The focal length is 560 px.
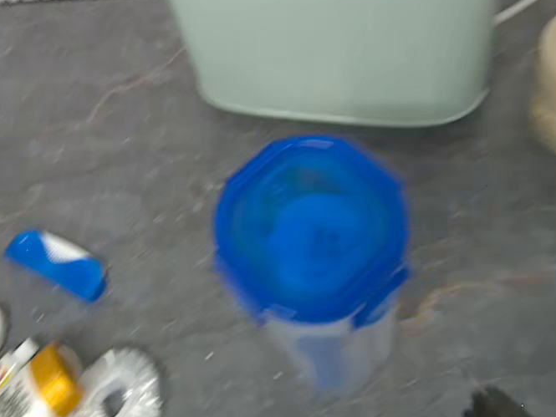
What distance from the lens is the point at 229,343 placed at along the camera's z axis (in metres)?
0.40

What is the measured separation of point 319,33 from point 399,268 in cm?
17.3

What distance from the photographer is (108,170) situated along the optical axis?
479 mm

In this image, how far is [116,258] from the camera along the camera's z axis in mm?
438

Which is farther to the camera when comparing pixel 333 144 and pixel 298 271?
pixel 333 144

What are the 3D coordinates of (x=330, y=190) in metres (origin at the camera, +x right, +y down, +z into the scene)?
(0.022, -0.009, 0.266)

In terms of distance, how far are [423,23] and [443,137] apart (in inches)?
4.44

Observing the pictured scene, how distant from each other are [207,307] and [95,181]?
153 millimetres

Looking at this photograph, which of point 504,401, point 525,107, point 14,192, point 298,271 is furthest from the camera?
point 14,192

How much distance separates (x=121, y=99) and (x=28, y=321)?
0.665ft

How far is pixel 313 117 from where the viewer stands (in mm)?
444

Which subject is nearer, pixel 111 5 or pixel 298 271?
pixel 298 271

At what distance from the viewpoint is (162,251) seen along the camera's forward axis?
1.429ft

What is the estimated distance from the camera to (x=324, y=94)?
1.373ft

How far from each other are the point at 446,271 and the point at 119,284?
22.9 centimetres

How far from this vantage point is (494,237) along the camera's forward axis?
0.40m

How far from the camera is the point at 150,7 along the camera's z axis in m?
0.57

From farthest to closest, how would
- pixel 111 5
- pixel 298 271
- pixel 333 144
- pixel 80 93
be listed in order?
1. pixel 111 5
2. pixel 80 93
3. pixel 333 144
4. pixel 298 271

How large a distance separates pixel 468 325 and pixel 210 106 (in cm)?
25.5

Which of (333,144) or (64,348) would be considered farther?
(64,348)

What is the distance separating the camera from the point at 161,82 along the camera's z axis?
1.699 feet

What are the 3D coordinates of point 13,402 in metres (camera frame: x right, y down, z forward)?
(-0.170, 0.114, 0.361)

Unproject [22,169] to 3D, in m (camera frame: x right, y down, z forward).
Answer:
(-0.239, -0.033, 0.496)
